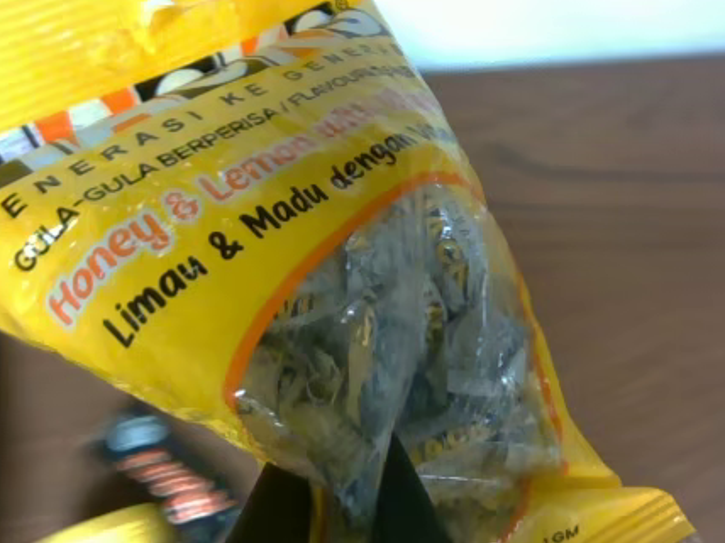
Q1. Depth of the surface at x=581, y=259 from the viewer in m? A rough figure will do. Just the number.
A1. 0.36

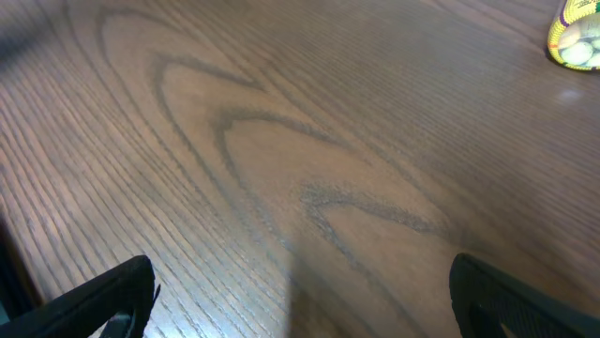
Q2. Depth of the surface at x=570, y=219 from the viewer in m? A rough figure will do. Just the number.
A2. 0.18

